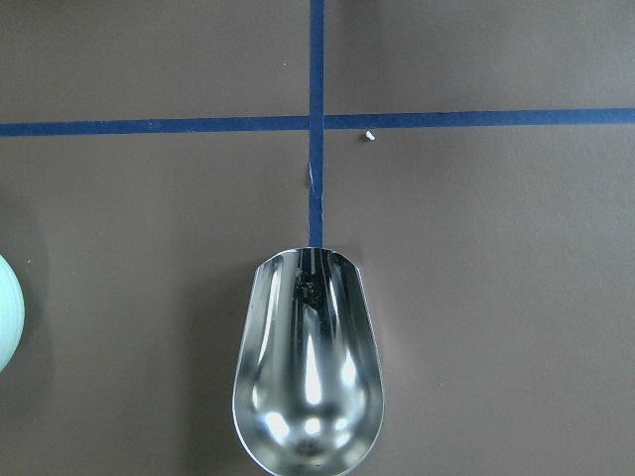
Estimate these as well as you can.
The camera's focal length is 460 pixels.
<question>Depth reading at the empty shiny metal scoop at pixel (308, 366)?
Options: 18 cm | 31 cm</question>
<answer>31 cm</answer>
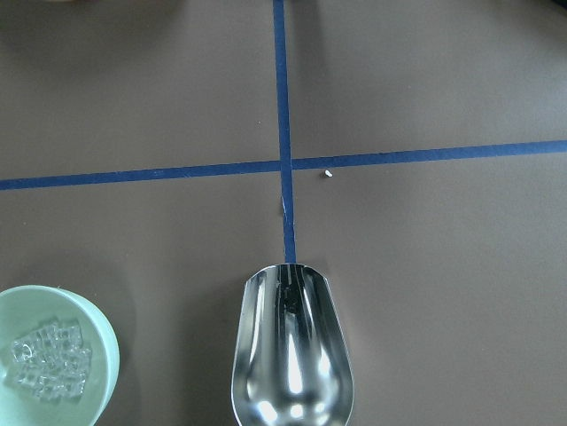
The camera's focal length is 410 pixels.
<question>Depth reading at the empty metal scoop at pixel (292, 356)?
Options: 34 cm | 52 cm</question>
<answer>34 cm</answer>
